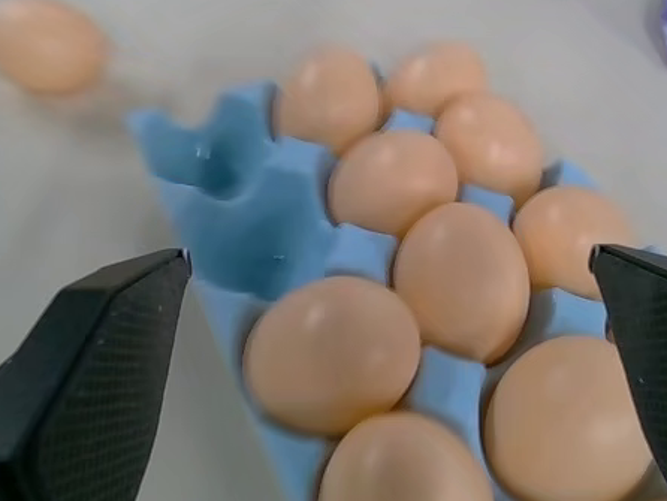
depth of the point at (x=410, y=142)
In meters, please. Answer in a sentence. Relative to the camera, the point at (x=410, y=142) sits at a depth of 0.198 meters.
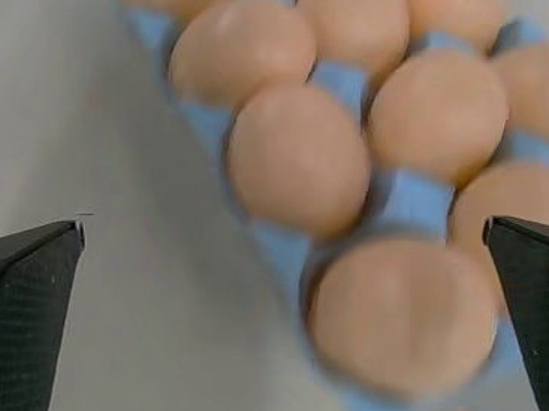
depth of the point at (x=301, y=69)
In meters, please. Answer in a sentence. Relative to the camera, the point at (x=301, y=69) sits at a depth of 0.190 meters.
